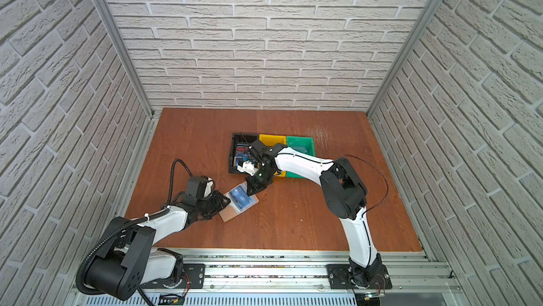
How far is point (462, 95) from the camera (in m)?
0.734
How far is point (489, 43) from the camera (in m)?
0.652
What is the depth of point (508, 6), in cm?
60.2
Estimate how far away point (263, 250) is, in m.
0.820
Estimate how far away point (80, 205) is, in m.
0.755
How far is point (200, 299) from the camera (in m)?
0.717
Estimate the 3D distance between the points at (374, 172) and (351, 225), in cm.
53.0
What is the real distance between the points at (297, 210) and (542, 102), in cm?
72.0
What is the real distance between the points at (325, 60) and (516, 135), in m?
0.675
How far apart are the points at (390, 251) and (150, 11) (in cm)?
125.2
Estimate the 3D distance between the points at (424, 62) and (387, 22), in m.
0.214
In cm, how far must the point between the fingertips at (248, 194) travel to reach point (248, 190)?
2.8
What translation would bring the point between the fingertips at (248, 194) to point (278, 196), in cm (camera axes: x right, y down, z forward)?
12.4, 1.5, 2.8
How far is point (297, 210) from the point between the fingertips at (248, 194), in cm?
20.5
